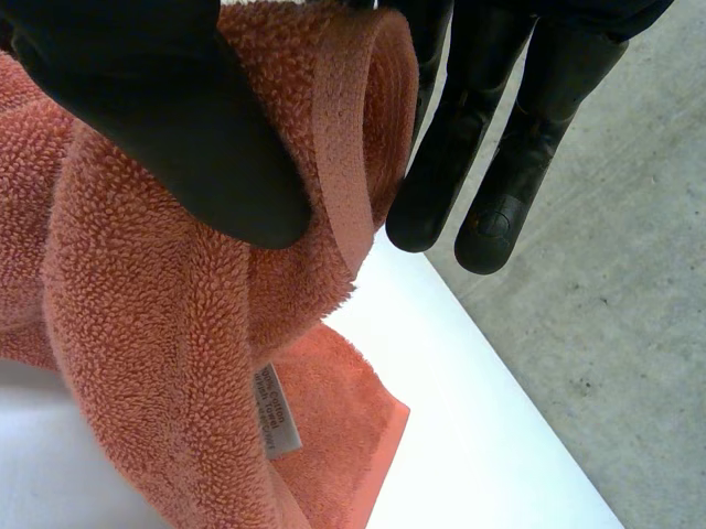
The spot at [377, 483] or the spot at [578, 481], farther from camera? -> The spot at [578, 481]
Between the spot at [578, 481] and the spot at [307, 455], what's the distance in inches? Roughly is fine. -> 18 in
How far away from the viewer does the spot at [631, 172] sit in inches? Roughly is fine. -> 23 in
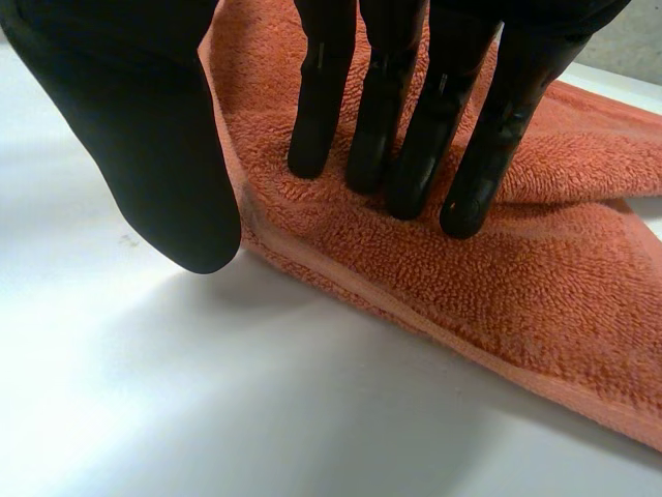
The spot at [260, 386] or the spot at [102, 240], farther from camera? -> The spot at [102, 240]
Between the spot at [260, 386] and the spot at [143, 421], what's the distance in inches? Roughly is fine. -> 1 in
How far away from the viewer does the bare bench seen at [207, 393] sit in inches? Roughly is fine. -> 4 in
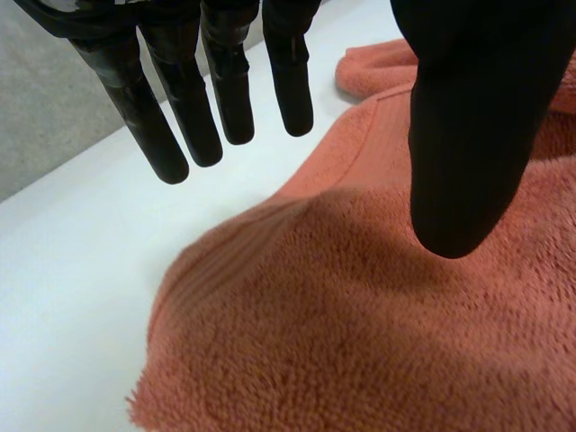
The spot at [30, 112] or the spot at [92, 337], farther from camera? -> The spot at [30, 112]
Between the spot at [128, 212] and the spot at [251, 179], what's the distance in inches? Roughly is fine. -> 5 in
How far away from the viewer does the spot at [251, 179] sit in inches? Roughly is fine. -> 12 in
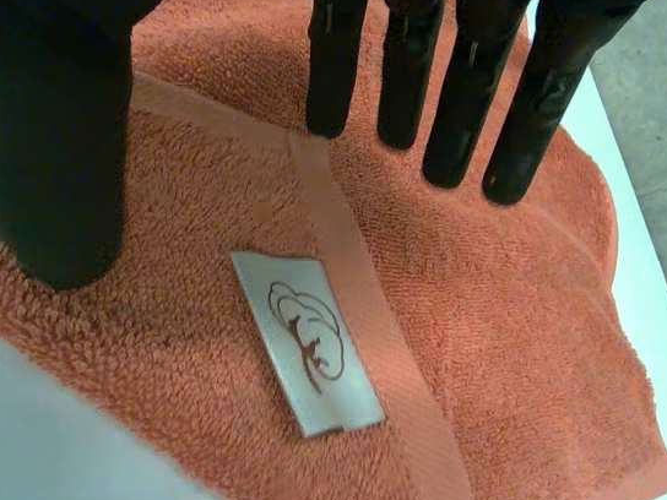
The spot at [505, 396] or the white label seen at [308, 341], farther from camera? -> The spot at [505, 396]
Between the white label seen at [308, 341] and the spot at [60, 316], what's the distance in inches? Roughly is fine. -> 3 in
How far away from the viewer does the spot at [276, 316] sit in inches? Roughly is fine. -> 6 in
